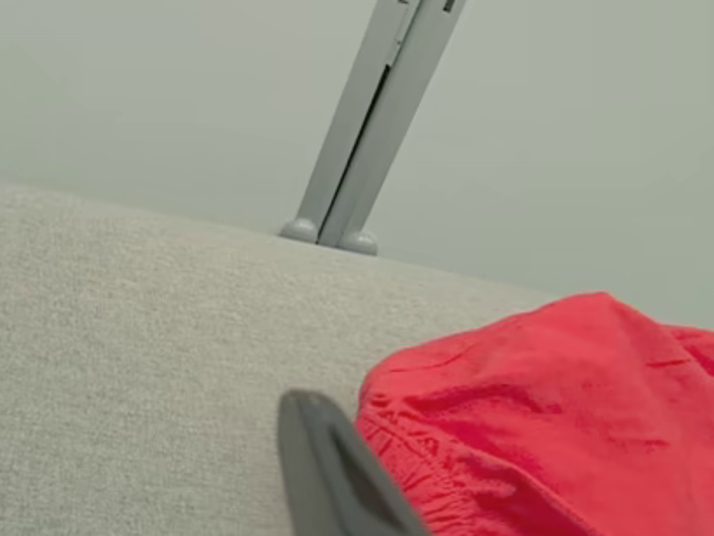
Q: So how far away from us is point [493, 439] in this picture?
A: 0.30 m
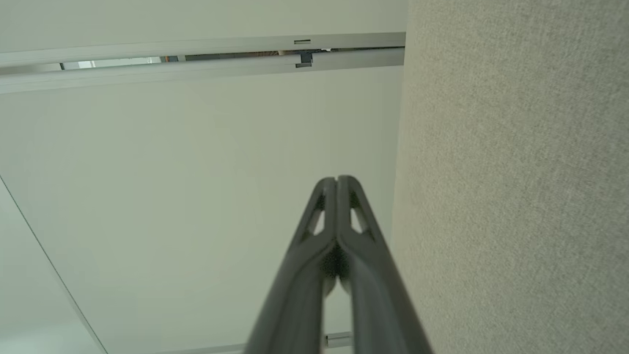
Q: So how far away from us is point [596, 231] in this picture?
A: 0.16 m
